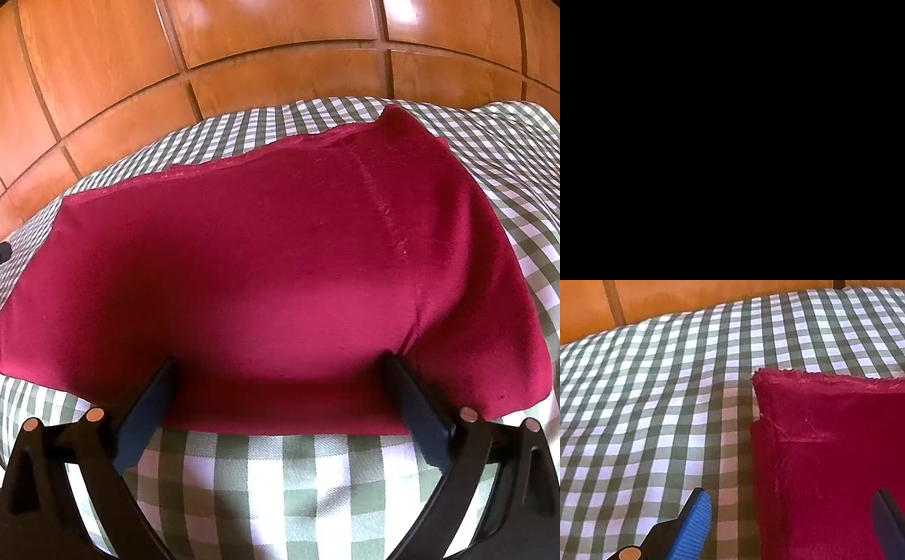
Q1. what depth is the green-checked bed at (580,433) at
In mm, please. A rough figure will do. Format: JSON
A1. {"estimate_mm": 307}

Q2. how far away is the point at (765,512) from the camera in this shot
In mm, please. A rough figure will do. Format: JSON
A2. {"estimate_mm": 172}

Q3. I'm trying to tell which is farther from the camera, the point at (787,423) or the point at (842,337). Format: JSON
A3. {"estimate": "point at (842,337)"}

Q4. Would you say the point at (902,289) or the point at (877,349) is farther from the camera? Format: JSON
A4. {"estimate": "point at (902,289)"}

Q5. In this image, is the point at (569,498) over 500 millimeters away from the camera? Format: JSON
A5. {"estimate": false}

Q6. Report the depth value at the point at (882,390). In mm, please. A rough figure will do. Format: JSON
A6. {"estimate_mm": 214}

